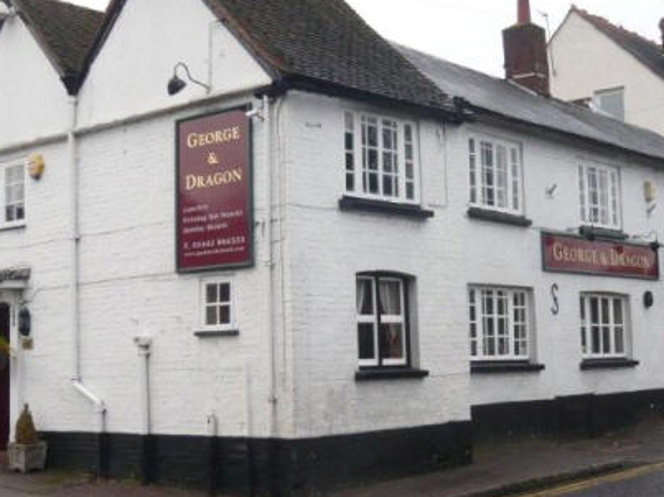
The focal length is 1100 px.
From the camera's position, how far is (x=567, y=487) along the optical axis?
14.5 metres

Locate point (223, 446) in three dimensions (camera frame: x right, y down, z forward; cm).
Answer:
(-141, 258, 1440)

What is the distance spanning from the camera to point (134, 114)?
16.0 meters

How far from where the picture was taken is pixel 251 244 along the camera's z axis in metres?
14.2

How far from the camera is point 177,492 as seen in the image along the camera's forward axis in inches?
579

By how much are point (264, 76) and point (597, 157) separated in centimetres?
958

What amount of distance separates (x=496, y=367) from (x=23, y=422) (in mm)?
7550

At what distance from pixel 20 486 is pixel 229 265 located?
14.4ft

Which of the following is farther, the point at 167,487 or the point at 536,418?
the point at 536,418

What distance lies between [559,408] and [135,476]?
7.91 metres

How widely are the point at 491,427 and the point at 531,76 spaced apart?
11.2 meters

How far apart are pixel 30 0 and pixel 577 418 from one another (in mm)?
12182

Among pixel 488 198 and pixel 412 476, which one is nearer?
pixel 412 476

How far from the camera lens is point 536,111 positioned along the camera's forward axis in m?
21.7

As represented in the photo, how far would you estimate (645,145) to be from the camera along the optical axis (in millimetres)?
24663

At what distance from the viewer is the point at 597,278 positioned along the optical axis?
69.4 feet

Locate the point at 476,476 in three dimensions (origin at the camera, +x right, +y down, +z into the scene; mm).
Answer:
(1976, 3105, 15081)

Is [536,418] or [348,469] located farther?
[536,418]

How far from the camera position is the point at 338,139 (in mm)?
14732

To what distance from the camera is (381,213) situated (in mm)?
15113

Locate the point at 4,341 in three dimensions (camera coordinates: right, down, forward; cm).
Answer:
(-520, 147, 1753)
